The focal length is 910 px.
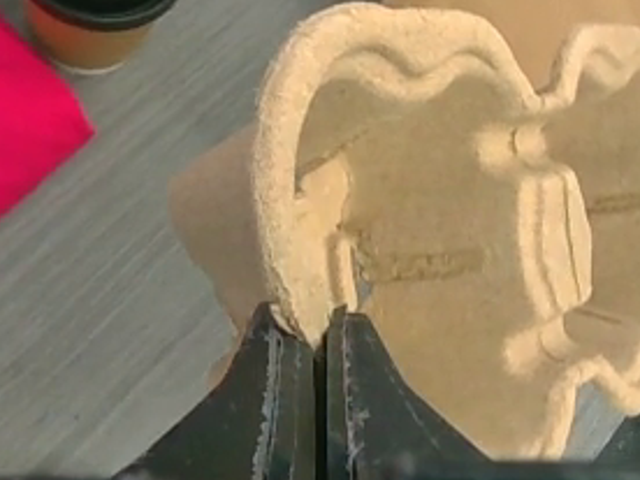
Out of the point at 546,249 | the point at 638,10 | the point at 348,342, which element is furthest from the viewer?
the point at 638,10

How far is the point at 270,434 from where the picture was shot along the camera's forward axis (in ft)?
0.298

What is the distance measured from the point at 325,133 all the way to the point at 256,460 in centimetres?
10.3

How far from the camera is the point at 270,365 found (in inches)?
4.44

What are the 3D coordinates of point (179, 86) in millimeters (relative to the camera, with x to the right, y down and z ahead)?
(-81, -89, 527)

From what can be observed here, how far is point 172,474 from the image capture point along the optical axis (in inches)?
3.15

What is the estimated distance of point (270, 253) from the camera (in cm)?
12.8

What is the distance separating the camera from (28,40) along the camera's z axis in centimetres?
50.2

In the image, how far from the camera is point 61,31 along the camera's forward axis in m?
0.451

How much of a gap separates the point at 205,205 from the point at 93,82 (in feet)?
1.213

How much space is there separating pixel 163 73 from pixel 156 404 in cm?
18.8

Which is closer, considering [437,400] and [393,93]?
[393,93]

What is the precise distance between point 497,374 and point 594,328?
0.210ft

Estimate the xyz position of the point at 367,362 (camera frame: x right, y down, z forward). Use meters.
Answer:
(0.006, 0.015, 0.114)

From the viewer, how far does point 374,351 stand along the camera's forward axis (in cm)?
11.9

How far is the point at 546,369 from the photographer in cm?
20.9

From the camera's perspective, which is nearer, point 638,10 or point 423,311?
point 423,311

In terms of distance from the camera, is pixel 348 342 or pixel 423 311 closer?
pixel 348 342

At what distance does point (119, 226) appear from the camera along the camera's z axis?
1.629 ft

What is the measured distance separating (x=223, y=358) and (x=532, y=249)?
305 millimetres

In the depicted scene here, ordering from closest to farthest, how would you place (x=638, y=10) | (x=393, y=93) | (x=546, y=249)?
1. (x=393, y=93)
2. (x=546, y=249)
3. (x=638, y=10)

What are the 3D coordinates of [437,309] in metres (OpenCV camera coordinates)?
(0.027, 0.016, 0.210)

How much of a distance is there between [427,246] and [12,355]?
1.039 feet
